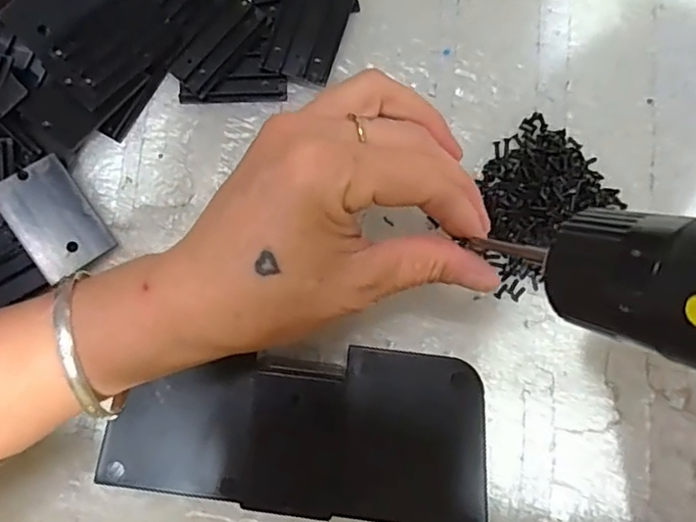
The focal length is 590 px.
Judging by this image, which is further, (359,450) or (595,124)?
(595,124)

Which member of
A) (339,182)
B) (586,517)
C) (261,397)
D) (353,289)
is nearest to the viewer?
(339,182)

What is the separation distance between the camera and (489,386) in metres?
0.285

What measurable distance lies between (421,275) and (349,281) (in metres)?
0.028

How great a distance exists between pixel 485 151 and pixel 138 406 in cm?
20.4

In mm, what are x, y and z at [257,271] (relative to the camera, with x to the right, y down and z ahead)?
(-29, 3, 184)

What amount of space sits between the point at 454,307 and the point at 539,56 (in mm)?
135

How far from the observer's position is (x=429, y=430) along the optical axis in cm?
26.0

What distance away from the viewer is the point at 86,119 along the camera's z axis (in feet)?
0.873

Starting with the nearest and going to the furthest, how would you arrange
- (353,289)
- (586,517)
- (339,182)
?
(339,182) < (353,289) < (586,517)

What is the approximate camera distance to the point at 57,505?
26.7 centimetres

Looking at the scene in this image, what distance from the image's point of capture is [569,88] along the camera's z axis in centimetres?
30.2

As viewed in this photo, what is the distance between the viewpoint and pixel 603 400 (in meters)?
0.285

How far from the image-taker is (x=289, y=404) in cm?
25.4

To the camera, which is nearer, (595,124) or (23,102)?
(23,102)

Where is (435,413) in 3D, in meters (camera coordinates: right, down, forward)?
(0.036, 0.065, 0.261)

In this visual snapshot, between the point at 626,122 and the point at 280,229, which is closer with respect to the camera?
the point at 280,229

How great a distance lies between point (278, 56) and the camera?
0.287m

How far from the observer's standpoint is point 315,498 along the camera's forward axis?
24.9cm

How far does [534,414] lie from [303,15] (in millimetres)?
221

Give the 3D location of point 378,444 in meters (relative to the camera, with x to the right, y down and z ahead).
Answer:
(0.012, 0.077, 0.257)

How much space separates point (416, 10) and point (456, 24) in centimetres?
2.2

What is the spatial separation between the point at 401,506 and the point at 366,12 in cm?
23.5
